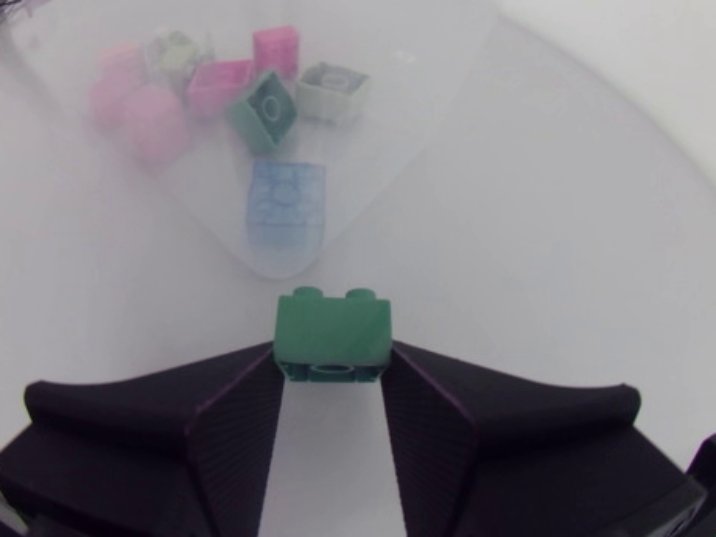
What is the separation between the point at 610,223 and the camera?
0.20 meters

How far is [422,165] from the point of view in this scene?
0.629ft

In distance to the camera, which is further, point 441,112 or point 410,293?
point 441,112

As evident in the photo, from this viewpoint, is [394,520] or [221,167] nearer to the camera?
[394,520]

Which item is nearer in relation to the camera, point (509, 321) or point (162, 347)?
point (162, 347)

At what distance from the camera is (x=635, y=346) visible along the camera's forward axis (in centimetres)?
15.8

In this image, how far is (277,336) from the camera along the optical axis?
92 millimetres

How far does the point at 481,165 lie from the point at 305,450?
7.11 inches

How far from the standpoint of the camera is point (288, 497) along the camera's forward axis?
0.345 ft

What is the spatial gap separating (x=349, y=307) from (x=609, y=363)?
15.4cm

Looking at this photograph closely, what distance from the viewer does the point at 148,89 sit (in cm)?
18.4

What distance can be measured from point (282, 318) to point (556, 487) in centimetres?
7.7

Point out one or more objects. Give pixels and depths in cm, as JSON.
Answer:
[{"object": "green duplo brick", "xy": [333, 327], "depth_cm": 9.4}]

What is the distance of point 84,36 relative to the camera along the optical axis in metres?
0.24

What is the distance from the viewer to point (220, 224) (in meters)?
0.15

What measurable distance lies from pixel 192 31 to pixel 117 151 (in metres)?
0.17

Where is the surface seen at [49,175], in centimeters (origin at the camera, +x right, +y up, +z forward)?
(-18.8, 5.5, 14.9)

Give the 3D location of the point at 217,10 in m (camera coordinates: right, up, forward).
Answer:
(-0.141, 0.265, 0.271)
